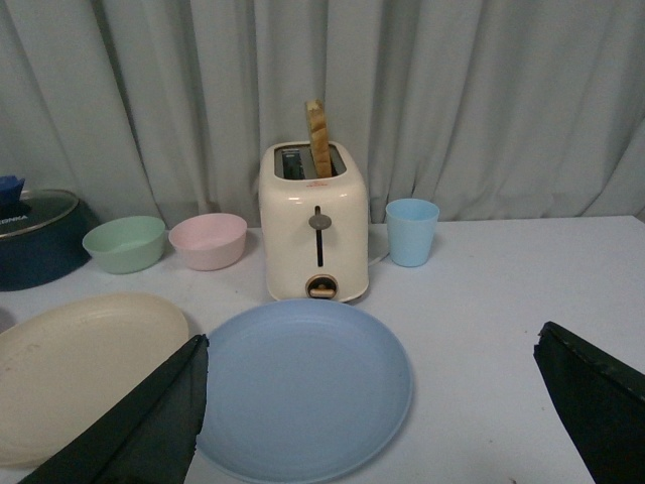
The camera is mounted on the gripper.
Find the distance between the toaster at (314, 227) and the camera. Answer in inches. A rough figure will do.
17 in
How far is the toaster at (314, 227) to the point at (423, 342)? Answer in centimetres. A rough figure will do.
19 cm
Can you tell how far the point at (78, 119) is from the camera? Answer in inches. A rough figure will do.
23 in
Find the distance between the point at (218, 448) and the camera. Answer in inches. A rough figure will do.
13 in
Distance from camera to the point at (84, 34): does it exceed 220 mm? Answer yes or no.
yes
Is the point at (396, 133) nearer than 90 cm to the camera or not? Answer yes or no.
yes
